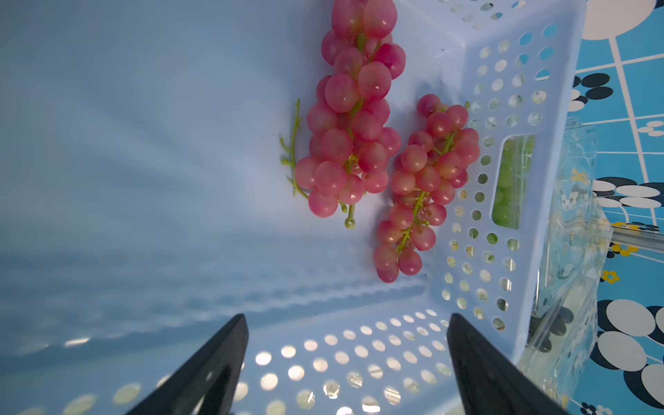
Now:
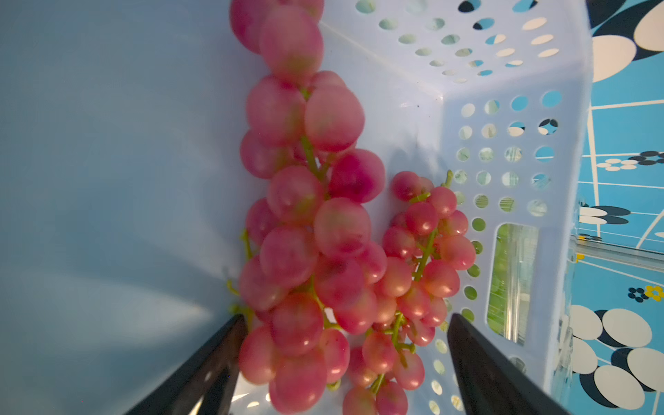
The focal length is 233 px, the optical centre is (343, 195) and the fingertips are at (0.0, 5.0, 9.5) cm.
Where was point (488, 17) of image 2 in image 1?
out of view
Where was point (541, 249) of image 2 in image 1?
[536, 149]
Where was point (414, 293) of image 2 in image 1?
[429, 173]
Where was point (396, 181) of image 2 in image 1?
[422, 101]
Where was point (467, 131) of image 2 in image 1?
[483, 69]
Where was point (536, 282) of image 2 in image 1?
[531, 175]
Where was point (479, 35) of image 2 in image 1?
out of view
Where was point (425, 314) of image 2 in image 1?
[437, 194]
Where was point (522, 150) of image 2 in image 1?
[525, 75]
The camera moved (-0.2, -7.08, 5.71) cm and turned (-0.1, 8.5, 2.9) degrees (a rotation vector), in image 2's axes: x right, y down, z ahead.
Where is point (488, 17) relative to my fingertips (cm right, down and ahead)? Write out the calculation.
Same point in image 1: out of view, so can't triangulate
Estimated depth ~ 9.9 cm
Right of the camera ~ 6.1 cm
Down from the camera ~ -7.1 cm
From the fingertips = (right, down, depth) - fingertips = (6.1, -7.1, 9.9) - (0.0, 5.0, 9.5) = (6.1, -12.1, 0.4) cm
Between the fingers? no
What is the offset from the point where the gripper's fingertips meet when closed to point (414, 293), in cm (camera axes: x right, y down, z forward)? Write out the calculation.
Same point in image 1: (429, 173)
Lens distortion: small
Corrected for the turn = (429, 173) rotated by (0.1, -8.5, -2.9) degrees = (390, 170)
Parallax in y = 170 - 293 = -123 px
Pixels from centre = 170 - 195 = -25 px
Depth = (focal length * move down - pixels from centre * move ahead) / parallax = (233 * (-7.08) - (-25) * 5.71) / (-123) = (-1649.64 - (-142.75)) / (-123) = -1506.89 / (-123) = 12.3 cm
Right of the camera ~ 3.7 cm
Down from the camera ~ 4.9 cm
From the fingertips = (right, down, depth) - fingertips = (3.7, 4.9, 12.3) - (0.0, 5.0, 9.5) = (3.7, -0.1, 2.8) cm
Between the fingers? no
